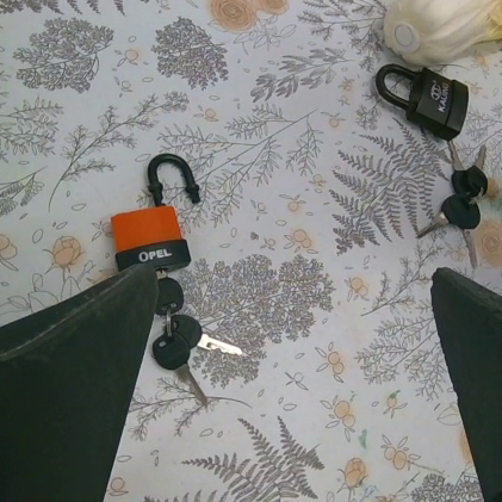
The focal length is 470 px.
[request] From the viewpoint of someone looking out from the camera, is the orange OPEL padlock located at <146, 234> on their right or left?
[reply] left
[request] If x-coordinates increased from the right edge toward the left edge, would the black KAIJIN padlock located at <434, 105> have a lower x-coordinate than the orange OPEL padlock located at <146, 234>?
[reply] yes
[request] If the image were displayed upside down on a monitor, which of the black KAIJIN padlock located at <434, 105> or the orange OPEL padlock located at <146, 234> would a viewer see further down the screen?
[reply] the black KAIJIN padlock
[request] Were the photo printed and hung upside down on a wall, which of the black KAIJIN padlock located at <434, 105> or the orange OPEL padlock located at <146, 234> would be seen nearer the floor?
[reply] the black KAIJIN padlock
